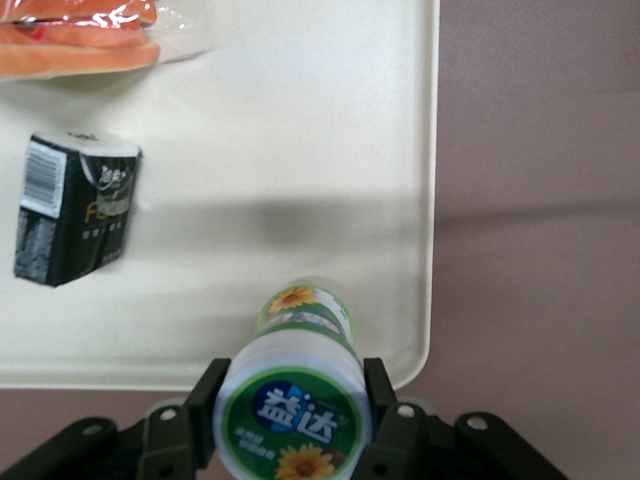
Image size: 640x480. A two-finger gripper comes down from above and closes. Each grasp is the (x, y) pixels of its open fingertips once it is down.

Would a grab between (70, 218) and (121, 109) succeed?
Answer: No

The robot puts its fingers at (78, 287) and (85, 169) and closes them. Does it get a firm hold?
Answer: No

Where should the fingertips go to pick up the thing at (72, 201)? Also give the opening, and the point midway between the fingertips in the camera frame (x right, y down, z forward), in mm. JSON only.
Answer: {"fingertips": [[18, 186], [158, 154]], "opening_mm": 84, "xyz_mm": [-127, -37, 204]}

